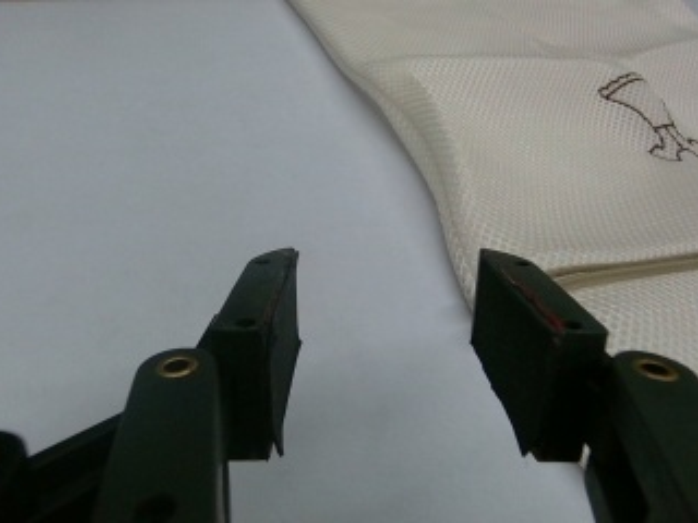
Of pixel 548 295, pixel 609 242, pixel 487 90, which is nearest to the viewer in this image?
pixel 548 295

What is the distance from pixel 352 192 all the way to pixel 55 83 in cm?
18.5

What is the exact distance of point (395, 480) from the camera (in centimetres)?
15.3

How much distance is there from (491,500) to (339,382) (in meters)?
0.063

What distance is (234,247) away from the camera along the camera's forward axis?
20.7 cm

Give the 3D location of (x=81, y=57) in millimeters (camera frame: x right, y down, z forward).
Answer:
(-166, -127, 289)

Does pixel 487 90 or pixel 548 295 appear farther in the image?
pixel 487 90

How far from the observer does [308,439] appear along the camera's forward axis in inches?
6.22

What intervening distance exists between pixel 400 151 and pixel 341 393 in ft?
0.500

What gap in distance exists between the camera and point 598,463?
7.0 cm

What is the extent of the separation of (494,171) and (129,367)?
203mm

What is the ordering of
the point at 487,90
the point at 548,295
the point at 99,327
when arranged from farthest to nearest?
the point at 487,90, the point at 99,327, the point at 548,295

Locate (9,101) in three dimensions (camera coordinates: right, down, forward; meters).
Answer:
(-0.184, -0.087, 0.252)

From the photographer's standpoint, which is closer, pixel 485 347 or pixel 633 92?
pixel 485 347

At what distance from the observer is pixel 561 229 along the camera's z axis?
0.801 feet

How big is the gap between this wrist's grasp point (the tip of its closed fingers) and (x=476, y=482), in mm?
85

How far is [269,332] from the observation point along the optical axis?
0.077m

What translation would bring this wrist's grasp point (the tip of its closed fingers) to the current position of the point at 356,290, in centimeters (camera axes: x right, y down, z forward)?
(-0.5, 0.5, 8.8)

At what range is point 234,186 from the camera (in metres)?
0.233

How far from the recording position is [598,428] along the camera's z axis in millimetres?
72

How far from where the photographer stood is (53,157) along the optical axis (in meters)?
0.229

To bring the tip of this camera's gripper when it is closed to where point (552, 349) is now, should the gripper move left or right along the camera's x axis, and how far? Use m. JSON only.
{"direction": "right", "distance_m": 0.023}

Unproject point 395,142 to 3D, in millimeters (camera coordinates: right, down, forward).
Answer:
(27, -69, 275)

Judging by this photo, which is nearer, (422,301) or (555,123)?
(422,301)

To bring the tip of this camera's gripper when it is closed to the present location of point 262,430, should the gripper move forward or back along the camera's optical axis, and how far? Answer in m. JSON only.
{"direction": "back", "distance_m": 0.037}

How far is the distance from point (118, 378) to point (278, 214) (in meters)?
0.100

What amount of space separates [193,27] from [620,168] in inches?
11.77
